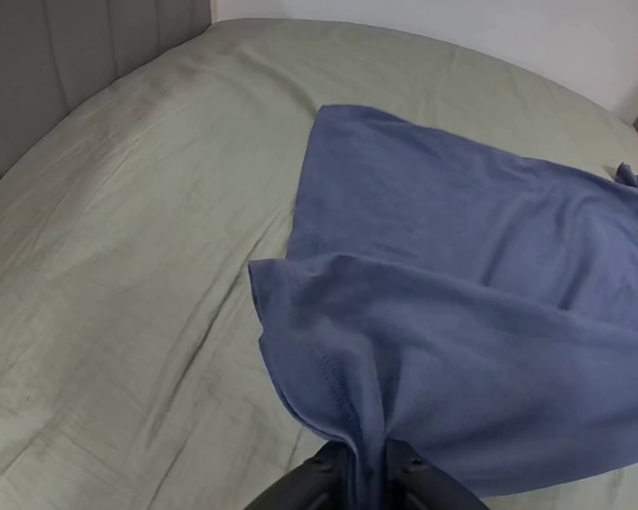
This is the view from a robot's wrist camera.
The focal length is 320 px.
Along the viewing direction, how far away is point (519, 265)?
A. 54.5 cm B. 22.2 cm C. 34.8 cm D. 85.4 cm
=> B
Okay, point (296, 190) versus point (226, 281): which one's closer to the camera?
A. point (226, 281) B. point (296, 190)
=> A
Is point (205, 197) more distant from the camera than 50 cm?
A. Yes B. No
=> B
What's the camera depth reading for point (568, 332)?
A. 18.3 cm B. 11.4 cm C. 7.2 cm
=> A
